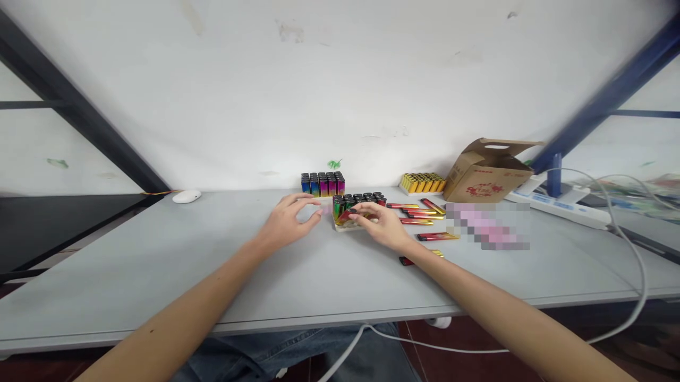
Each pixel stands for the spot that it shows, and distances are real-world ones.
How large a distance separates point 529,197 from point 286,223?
2.114 feet

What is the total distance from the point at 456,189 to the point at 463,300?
0.34 metres

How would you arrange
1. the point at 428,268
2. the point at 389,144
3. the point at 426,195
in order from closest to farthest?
the point at 428,268, the point at 389,144, the point at 426,195

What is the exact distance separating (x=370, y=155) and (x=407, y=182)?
0.16 m

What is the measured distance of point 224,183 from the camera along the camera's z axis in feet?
1.69

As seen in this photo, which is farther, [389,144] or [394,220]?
[389,144]

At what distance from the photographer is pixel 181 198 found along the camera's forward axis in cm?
45.6

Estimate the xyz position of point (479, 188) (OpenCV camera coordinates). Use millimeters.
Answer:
(347, -11, 433)

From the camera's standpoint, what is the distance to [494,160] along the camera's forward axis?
0.46m

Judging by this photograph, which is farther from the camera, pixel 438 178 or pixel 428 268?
pixel 438 178

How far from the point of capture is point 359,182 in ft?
1.80

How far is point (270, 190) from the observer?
52.0 cm

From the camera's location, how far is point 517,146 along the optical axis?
16.07 inches

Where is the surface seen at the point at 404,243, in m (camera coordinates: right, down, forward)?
(0.099, 0.111, 0.274)

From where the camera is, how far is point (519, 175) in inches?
15.00

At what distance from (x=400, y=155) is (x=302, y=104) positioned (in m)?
0.31

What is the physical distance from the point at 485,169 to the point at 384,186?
262 millimetres

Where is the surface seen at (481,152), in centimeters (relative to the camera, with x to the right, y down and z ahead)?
(34.5, -13.0, 42.2)

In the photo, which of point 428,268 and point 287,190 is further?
point 287,190

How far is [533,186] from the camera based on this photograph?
1.532 feet

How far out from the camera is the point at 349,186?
0.56 m

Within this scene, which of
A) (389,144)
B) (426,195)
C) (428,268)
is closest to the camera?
(428,268)

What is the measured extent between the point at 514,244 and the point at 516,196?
0.25m
